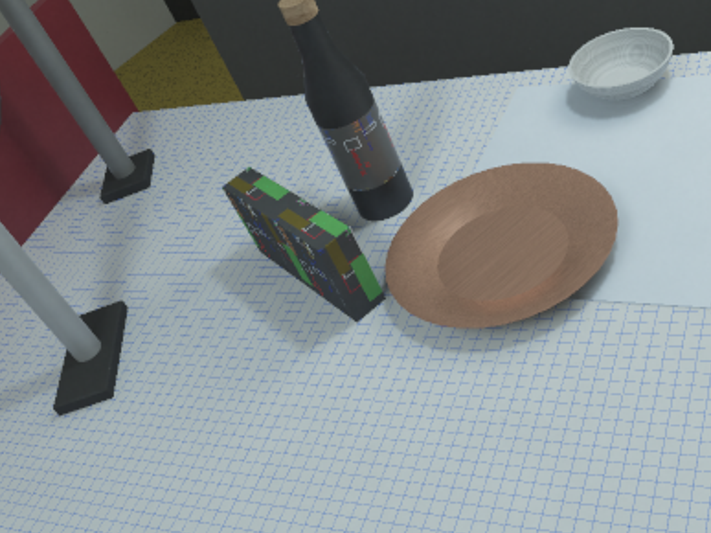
[request] Find the real distance, not the image one, between the box at 305,243 and the surface at 474,181. [cm]
[reply] 19.3
[request] What's the distance to the surface at 52,68 from the camera position, in cm?
[reply] 104.8
[request] Kindly provide the distance between the bottle at 346,114 and the plate at 502,245. [cm]
[reply] 18.5
[request] distance camera the box at 305,243
[cm]
[reply] 77.5
[request] Estimate the real-world distance between the surface at 13,438 and the surface at 377,184. [cm]
[reply] 42.5
[request] what depth is the bottle at 346,114 at
[cm]
[reply] 83.2
[request] At what distance from the camera does the plate at 502,245 appear, in cm?
[reply] 80.9
[request] what depth is the surface at 474,181 at
[cm]
[reply] 86.9
